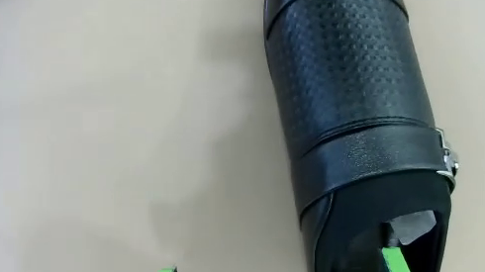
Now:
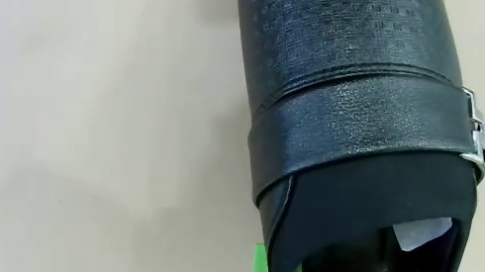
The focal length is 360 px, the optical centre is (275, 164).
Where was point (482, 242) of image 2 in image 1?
[463, 253]
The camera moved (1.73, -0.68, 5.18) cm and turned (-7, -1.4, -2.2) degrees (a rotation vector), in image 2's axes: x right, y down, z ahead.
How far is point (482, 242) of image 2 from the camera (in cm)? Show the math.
In image 1: (463, 253)
Lens distortion: too large to triangulate
Depth by eye ≈ 21.7 cm
